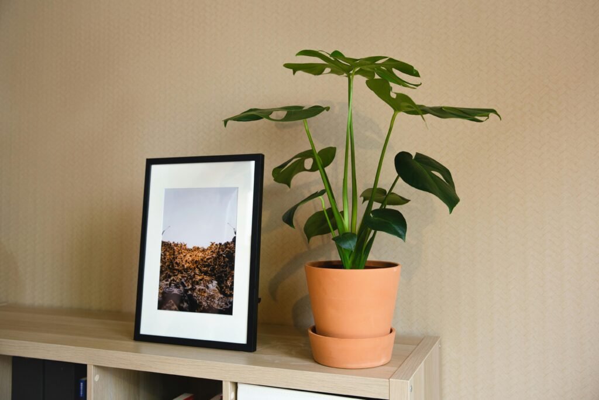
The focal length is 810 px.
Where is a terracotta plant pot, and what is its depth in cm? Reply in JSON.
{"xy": [353, 311], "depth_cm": 125.5}
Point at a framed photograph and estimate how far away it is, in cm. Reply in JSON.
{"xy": [201, 251], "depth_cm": 142.9}
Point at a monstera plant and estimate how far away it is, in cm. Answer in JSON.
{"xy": [353, 236], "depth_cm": 123.9}
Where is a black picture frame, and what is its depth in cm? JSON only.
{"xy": [238, 236], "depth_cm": 139.9}
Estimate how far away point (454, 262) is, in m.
1.446
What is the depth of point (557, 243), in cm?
138.4
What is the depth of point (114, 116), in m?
1.734
